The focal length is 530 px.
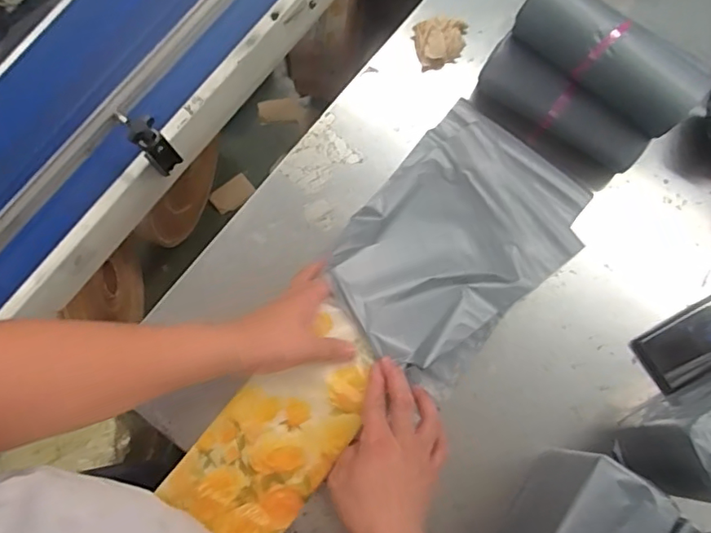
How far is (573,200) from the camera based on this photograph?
735 millimetres

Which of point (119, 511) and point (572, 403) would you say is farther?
point (572, 403)

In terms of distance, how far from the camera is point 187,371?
0.480 m

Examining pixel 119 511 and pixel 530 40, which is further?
pixel 530 40

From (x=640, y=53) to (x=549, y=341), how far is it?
36.9 cm

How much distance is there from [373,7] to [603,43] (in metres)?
1.296

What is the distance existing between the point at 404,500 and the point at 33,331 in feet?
1.149

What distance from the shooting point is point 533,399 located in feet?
2.137

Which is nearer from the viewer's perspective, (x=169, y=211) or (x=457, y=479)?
(x=457, y=479)

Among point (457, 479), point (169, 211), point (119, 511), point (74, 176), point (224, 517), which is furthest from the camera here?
point (169, 211)

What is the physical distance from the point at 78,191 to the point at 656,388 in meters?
0.906

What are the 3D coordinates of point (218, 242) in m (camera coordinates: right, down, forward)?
(-0.183, -0.032, 0.710)

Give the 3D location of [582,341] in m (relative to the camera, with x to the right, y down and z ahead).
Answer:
(0.291, 0.097, 0.680)

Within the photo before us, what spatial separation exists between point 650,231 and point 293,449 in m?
0.561

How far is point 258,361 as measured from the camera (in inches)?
19.86

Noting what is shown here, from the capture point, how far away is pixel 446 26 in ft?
2.589

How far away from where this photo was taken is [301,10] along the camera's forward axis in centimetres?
98.9

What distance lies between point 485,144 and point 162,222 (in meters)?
0.956

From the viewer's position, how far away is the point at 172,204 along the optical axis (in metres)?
1.421

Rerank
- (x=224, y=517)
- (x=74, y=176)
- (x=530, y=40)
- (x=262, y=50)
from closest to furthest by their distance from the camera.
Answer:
(x=224, y=517), (x=530, y=40), (x=74, y=176), (x=262, y=50)

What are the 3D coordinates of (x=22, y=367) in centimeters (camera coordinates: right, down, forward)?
(-25.1, 7.6, 40.0)

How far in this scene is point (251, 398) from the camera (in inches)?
22.09

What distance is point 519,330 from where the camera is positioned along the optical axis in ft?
2.248
